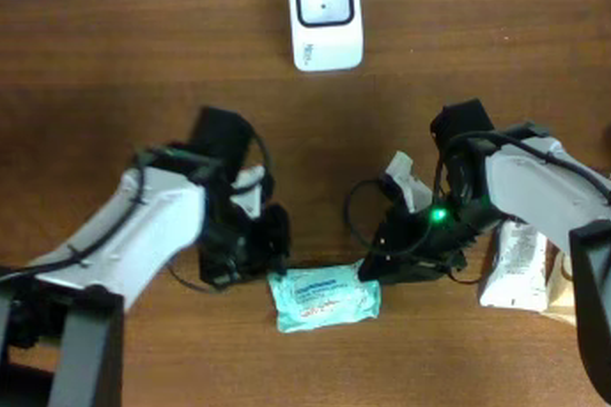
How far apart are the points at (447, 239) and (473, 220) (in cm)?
3.7
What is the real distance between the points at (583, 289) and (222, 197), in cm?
30.6
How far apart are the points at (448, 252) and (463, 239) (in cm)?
2.3
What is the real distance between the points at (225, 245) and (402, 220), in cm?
18.9
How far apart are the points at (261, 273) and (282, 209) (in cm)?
6.9
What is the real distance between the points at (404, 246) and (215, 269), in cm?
19.7
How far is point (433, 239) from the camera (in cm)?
83.2
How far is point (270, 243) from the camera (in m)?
0.82
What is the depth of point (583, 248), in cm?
52.6
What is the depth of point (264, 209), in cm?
84.0
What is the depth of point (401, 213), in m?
0.85
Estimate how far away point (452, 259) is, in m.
0.87
